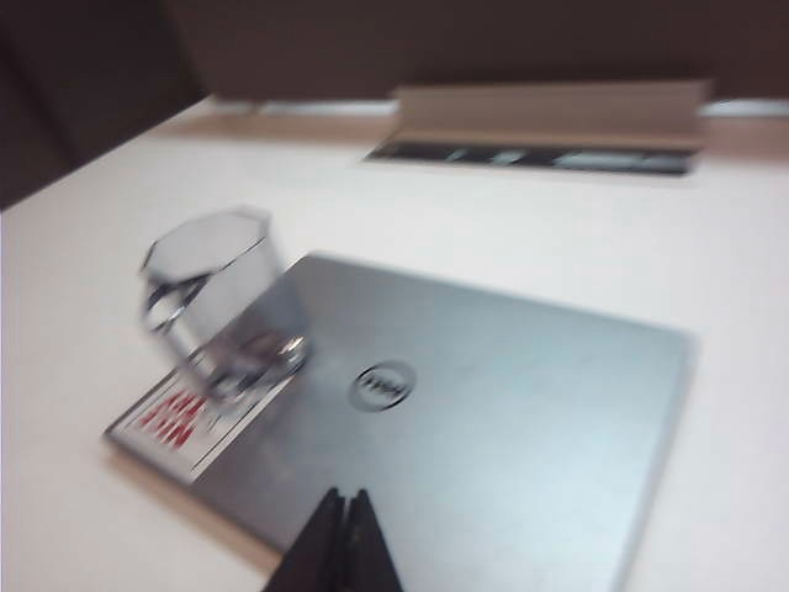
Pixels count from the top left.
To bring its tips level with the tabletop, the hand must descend 19.6 centimeters.
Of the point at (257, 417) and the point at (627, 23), the point at (627, 23) is higher.
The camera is 27.9 centimeters above the tabletop.
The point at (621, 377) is 2.1 centimeters above the tabletop.
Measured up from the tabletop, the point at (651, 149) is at 0.0 centimeters.
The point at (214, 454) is 2.0 centimeters above the tabletop.
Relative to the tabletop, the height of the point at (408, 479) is 2.0 centimeters.
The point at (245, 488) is 2.0 centimeters above the tabletop.
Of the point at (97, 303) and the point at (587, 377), the point at (97, 303) is lower.
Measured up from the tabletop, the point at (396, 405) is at 2.0 centimeters.
